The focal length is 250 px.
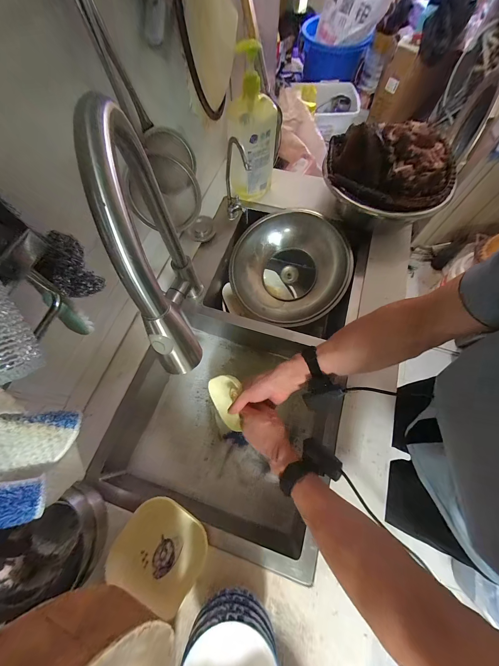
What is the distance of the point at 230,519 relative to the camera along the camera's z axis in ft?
1.689

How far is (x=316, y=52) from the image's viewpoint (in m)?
1.567

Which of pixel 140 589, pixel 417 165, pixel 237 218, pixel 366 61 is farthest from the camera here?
pixel 366 61

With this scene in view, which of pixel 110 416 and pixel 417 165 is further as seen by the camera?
pixel 417 165

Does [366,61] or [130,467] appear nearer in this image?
[130,467]

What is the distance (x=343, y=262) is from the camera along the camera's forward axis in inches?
24.86

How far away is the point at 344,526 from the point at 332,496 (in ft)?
0.131

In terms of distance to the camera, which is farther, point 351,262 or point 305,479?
point 351,262

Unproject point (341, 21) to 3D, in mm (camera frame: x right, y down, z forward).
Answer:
(475, -1610, 1271)

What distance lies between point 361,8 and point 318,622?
2.201 m

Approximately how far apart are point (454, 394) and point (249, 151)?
642mm

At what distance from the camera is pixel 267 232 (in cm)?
67.3

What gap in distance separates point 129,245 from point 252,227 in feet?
1.733

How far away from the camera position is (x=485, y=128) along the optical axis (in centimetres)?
103.4

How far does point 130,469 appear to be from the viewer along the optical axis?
1.825ft

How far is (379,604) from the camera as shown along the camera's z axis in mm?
248

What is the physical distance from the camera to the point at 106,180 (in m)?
0.183

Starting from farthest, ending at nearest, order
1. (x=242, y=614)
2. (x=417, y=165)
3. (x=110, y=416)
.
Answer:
(x=417, y=165) → (x=110, y=416) → (x=242, y=614)

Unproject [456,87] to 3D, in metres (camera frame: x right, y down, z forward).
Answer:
(1.424, -1.689, 1.695)

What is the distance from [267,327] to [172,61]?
1.729 ft

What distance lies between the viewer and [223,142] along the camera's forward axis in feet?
1.996

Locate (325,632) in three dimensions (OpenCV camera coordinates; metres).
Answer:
(0.117, 0.460, 0.378)

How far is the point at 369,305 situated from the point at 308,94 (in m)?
1.247
